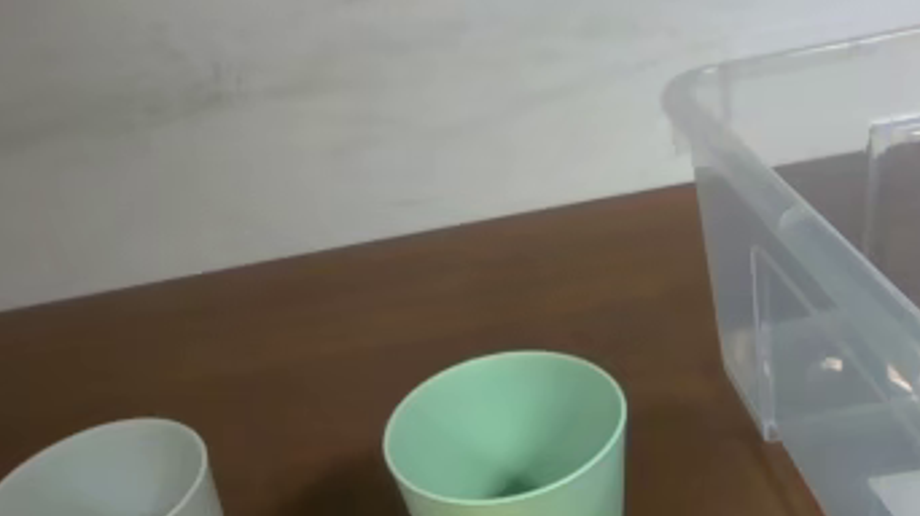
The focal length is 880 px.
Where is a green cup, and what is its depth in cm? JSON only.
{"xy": [504, 436], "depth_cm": 32.4}
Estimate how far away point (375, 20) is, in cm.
56.4
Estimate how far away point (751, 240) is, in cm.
30.3
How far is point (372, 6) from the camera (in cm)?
56.1
